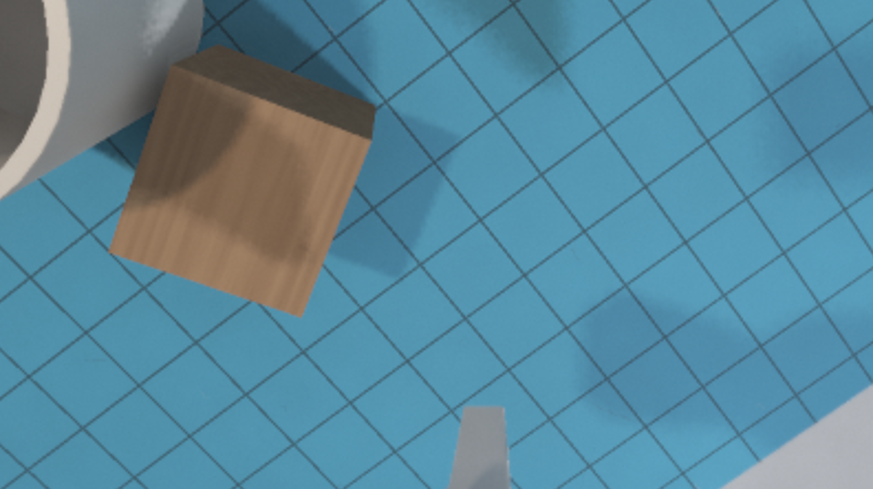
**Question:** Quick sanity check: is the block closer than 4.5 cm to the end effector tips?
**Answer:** nope

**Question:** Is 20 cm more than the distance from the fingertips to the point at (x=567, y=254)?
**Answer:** yep

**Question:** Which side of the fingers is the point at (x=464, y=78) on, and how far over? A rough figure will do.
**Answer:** 4 cm to the left

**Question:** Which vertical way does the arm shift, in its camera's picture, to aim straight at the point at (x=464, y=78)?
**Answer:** up

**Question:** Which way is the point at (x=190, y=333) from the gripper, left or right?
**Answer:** left

